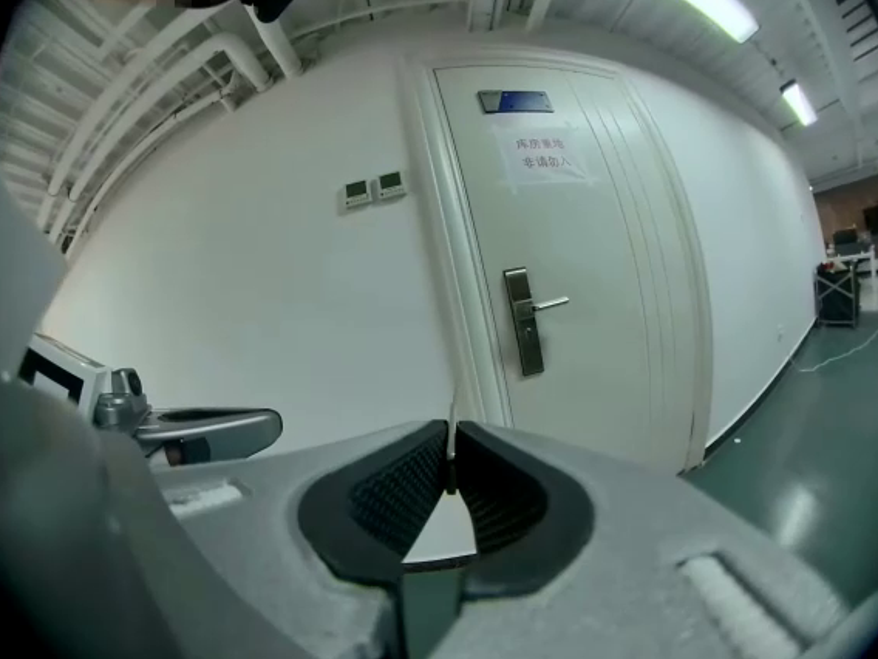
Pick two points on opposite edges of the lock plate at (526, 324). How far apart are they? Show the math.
Real span ≈ 32.9 cm
Edges: (516, 267), (536, 374)
Span in the image = √((536 − 516)² + (374 − 267)²) = 109 px
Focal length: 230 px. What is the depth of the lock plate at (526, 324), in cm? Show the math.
Depth = focal length × real span ÷ span in the image = 230 × 32.9 ÷ 109 = 69.4 cm
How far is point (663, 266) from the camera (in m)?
0.703
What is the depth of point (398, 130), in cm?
65.5
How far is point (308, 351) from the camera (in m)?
0.630
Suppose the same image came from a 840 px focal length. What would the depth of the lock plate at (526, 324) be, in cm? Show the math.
Depth = focal length × real span ÷ span in the image = 840 × 32.9 ÷ 109 = 253.5 cm
